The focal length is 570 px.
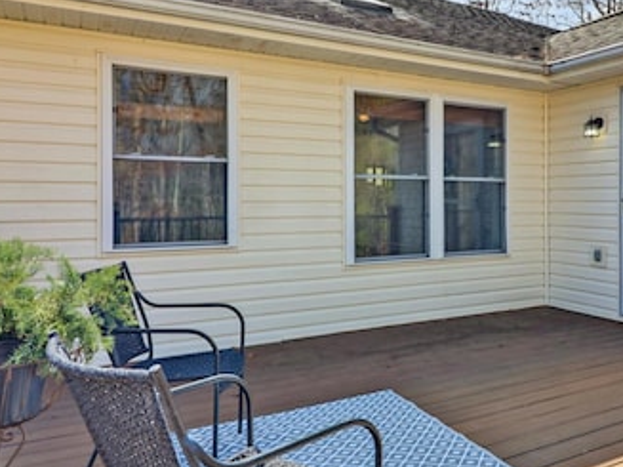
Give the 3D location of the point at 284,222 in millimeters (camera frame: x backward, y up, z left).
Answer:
(-5131, 105, 197)

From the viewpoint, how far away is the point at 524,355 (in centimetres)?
434

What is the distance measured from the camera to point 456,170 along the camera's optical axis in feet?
19.0

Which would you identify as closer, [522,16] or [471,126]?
[471,126]

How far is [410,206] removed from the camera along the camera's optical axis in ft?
18.5

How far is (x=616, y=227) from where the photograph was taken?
17.2 feet

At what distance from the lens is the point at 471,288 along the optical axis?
19.2 feet

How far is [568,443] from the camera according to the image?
2.77m

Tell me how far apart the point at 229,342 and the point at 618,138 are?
4090 mm

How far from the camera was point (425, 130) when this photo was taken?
5.62 m

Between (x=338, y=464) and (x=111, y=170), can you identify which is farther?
(x=111, y=170)

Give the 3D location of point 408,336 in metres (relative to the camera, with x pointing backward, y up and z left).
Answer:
(-5.14, -0.93, -0.90)

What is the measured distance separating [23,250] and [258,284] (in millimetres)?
2959

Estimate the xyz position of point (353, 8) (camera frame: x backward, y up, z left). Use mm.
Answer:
(-5665, 2240, -441)

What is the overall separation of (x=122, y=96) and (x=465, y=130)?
3228 mm

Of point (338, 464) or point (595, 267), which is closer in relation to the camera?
point (338, 464)

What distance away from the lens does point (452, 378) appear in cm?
393

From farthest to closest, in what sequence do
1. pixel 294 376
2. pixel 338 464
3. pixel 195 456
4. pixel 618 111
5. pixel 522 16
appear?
pixel 522 16 > pixel 618 111 > pixel 294 376 > pixel 338 464 > pixel 195 456

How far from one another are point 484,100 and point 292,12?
223 cm

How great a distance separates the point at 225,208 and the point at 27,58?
1710 mm

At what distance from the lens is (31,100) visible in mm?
4421

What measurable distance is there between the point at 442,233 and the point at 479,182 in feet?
2.43

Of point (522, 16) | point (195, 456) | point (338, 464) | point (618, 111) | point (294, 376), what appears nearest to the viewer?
point (195, 456)
